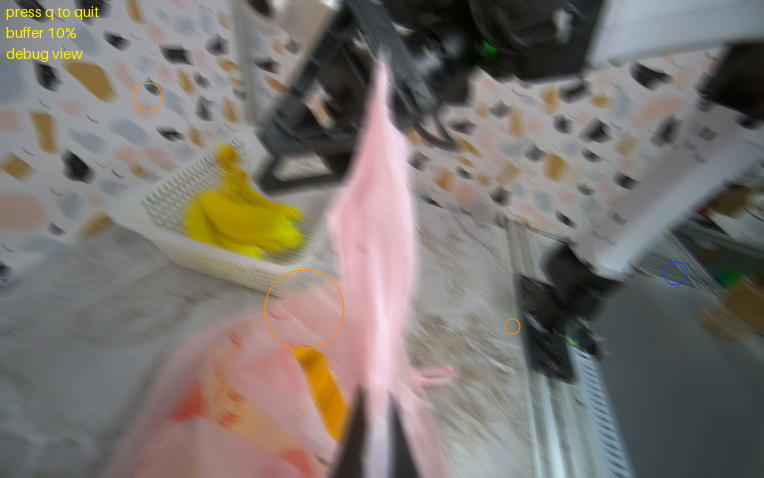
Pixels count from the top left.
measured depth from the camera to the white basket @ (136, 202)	36 cm
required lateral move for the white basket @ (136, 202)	Left
